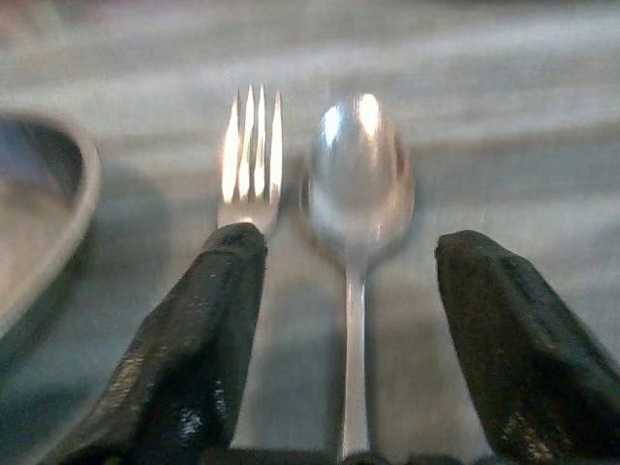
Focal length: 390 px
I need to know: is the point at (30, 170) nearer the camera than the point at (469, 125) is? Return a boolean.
True
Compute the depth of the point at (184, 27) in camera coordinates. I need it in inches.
12.0 inches
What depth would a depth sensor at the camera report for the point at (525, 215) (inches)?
5.1 inches
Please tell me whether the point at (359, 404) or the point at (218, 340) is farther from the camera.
The point at (359, 404)
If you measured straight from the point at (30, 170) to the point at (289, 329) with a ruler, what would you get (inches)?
4.4 inches
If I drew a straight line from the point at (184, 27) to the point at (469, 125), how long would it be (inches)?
9.5 inches
